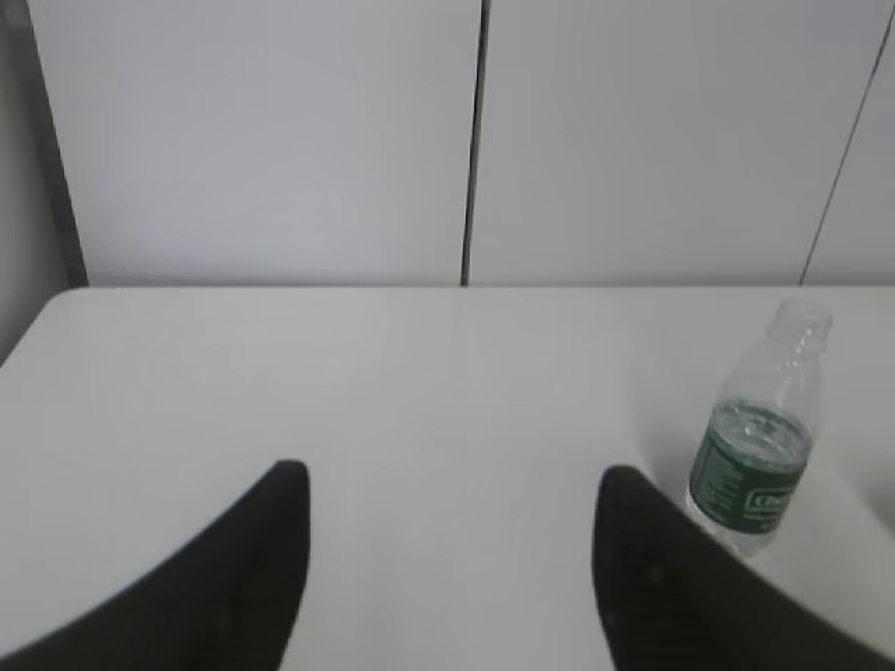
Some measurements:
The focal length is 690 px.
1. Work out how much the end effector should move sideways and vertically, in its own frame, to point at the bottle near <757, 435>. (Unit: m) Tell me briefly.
Go 0.181 metres right and 0.145 metres down.
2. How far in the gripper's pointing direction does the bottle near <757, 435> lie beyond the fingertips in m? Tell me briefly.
Close to 0.260 metres.
